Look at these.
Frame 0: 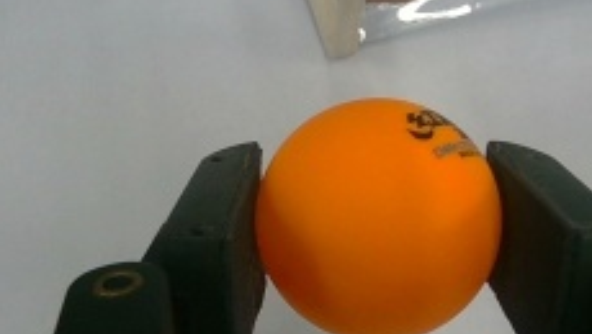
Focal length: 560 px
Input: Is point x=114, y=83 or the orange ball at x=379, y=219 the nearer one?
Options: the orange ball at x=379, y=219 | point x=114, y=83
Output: the orange ball at x=379, y=219
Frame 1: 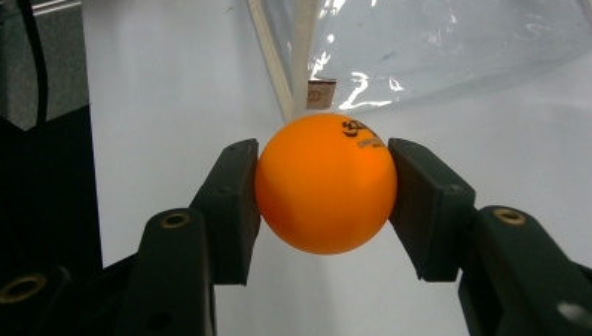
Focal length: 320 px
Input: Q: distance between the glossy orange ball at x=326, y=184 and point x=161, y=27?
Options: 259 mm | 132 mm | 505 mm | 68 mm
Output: 259 mm
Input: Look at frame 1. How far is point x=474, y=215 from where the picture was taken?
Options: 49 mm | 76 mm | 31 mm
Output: 76 mm
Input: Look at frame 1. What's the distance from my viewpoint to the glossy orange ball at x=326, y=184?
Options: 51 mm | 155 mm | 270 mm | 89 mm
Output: 89 mm
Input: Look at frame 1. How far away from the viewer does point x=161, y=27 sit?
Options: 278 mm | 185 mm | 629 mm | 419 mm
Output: 278 mm
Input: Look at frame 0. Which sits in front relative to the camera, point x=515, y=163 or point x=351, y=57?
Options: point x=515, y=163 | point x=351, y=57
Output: point x=515, y=163
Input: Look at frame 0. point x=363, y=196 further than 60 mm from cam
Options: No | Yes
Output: Yes
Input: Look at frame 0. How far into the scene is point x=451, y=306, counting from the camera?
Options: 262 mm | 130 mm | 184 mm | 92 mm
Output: 92 mm
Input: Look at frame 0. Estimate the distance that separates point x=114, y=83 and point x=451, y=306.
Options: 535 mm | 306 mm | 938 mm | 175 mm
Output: 175 mm
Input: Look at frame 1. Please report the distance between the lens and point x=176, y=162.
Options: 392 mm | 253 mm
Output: 253 mm
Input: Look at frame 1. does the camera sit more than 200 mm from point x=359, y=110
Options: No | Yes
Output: Yes
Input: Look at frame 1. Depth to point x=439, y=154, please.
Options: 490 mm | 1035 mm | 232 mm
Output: 232 mm
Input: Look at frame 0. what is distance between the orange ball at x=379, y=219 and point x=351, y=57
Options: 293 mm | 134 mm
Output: 134 mm
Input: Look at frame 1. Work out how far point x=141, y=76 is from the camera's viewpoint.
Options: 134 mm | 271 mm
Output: 271 mm
